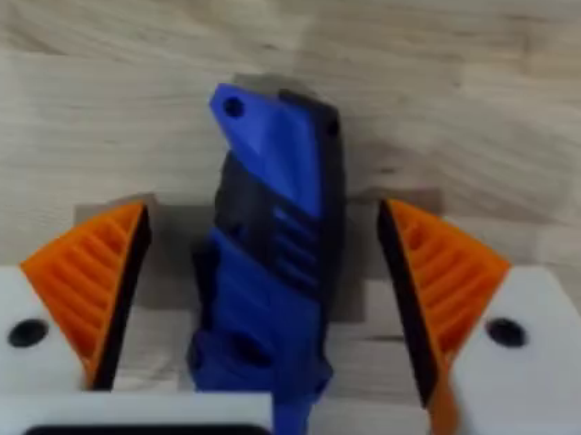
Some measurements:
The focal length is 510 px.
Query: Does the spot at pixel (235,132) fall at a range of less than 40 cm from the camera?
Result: Yes.
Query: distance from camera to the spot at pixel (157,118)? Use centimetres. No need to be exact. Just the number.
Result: 19
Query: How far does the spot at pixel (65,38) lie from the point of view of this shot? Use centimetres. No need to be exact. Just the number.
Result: 18
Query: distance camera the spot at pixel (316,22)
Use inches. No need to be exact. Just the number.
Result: 7
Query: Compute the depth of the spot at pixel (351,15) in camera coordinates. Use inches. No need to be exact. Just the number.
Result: 7
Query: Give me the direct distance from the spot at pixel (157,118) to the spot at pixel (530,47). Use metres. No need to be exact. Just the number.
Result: 0.14
